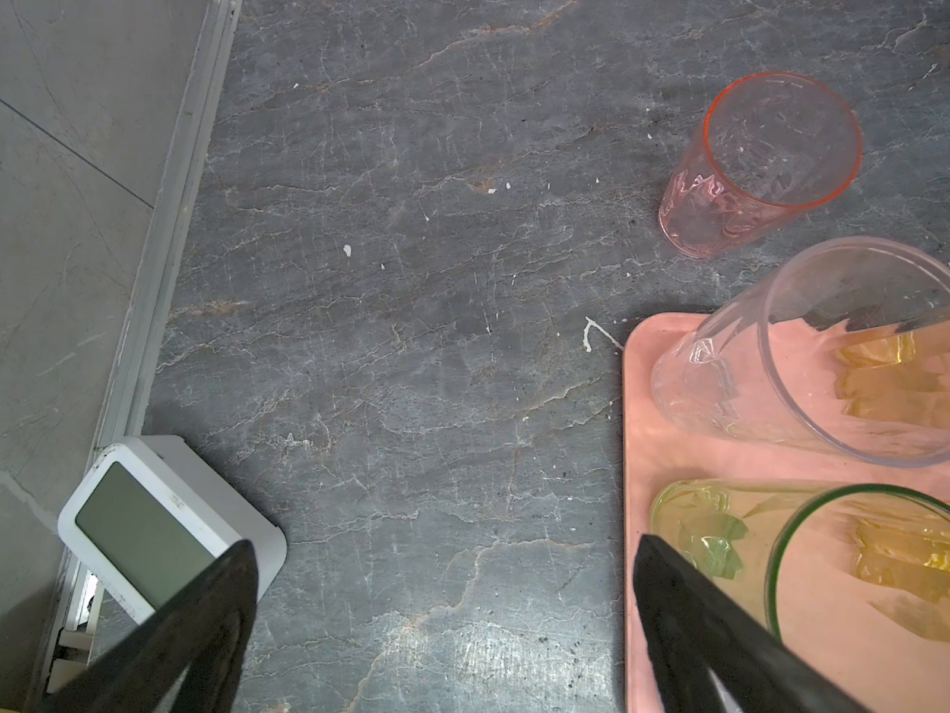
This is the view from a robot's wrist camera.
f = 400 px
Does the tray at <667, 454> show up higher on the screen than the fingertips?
Yes.
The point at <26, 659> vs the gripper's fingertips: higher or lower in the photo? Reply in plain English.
The point at <26, 659> is lower in the photo.
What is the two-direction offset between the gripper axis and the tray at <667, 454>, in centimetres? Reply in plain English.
Move the gripper 15.6 centimeters right and 10.4 centimeters down.
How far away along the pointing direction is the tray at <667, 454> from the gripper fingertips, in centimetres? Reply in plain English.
15.1 centimeters.
